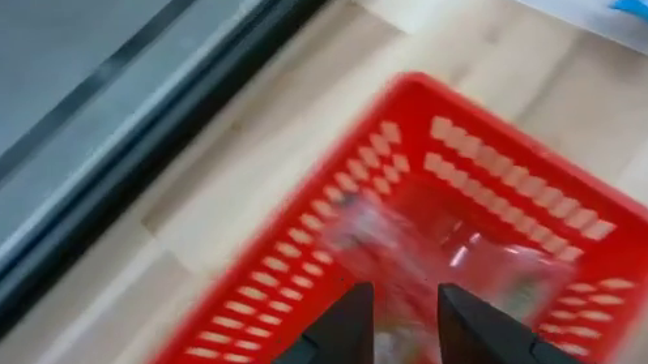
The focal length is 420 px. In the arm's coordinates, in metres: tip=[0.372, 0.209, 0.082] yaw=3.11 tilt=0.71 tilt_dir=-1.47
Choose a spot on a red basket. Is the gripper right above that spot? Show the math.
Red basket: at (426, 137)
Where the gripper would land: (412, 333)
Error right in the picture: about 0.009 m
Error up in the picture: about 0.075 m
Picture right, in the arm's axes = (cos(yaw), sin(yaw)) = (cos(3.11), sin(3.11)) = (-1.000, 0.032)
Picture up, in the arm's axes = (-sin(yaw), cos(yaw)) = (-0.032, -1.000)
Move = error right * picture right + error up * picture up = 0.009 * (-1.000, 0.032) + 0.075 * (-0.032, -1.000) = (-0.011, -0.075) m
Target = tip + move = (0.372, 0.209) + (-0.011, -0.075) = (0.361, 0.134) m
Distance to move = sqrt((-0.011)^2 + (-0.075)^2) = 0.076 m
Lined up (within 0.02 m)? 0.076 >= 0.02, so no
